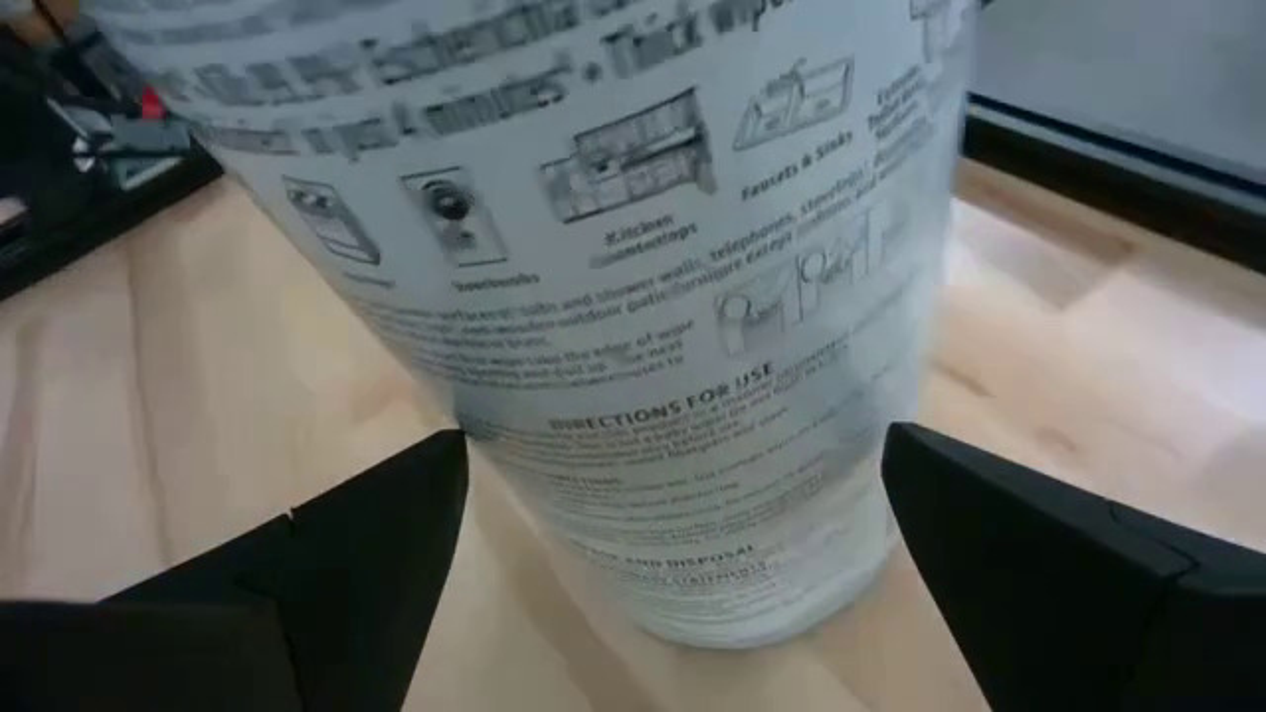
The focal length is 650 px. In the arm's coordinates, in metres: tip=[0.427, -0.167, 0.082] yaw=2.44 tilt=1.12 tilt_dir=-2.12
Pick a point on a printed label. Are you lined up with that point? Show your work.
Printed label: pixel (653, 297)
Going straight down, the gripper lands at: (759, 613)
Gap right in the picture ≈ 0.007 m (measured parallel to the ground, though from here the point appears left of the landing spot)
Gap up in the picture ≈ -0.008 m (measured parallel to the ground, though from here the point appears above the landing spot)
Picture right, in the arm's axes = (cos(yaw), sin(yaw)) = (cos(2.44), sin(2.44)) = (-0.764, 0.645)
Picture up, in the arm's axes = (-sin(yaw), cos(yaw)) = (-0.645, -0.764)
Move = gap right * picture right + gap up * picture up = 0.007 * (-0.764, 0.645) + (-0.008) * (-0.645, -0.764) = (0.000, 0.011) m
Goal = tip + move = (0.427, -0.167) + (0.000, 0.011) = (0.427, -0.156) m
Length of the move = sqrt(0.000^2 + 0.011^2) = 0.011 m
Lined up (within 0.02 m)? 0.011 < 0.02, so yes
